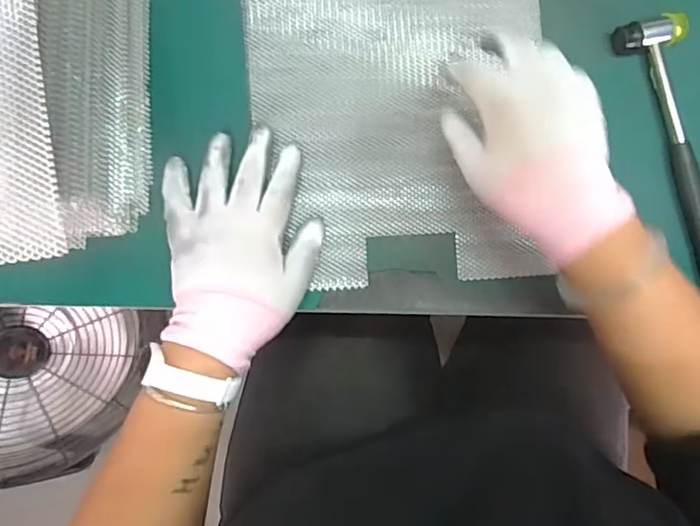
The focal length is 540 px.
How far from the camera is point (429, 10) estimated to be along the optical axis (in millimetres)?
451

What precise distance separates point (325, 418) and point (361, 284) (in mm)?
195

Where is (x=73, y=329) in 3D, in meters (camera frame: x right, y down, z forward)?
(-0.432, 0.106, 0.937)

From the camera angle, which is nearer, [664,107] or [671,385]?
[671,385]

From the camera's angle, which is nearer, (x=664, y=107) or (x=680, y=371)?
(x=680, y=371)

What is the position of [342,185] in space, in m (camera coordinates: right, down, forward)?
(-0.004, -0.065, 0.458)

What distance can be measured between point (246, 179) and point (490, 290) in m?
0.216

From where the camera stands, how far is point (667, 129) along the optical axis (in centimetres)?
43.2

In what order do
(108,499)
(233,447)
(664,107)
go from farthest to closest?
(233,447) > (664,107) > (108,499)

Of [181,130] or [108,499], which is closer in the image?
[108,499]

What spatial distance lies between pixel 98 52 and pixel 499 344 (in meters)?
0.528

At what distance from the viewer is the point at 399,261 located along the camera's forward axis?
45.1cm

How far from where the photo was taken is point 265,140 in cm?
44.2

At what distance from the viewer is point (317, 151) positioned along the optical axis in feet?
1.499

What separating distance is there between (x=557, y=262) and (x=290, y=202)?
0.697ft

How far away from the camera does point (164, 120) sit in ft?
1.504

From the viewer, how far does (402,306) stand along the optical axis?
1.481 ft

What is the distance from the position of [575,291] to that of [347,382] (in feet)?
0.991

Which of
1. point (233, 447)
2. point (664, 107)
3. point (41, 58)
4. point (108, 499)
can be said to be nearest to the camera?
point (41, 58)

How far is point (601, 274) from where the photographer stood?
1.067ft

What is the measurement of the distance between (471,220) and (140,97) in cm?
28.0

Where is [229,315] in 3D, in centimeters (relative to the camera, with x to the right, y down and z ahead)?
(-8.5, 3.8, 41.0)

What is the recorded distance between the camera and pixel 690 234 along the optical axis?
43.2 cm
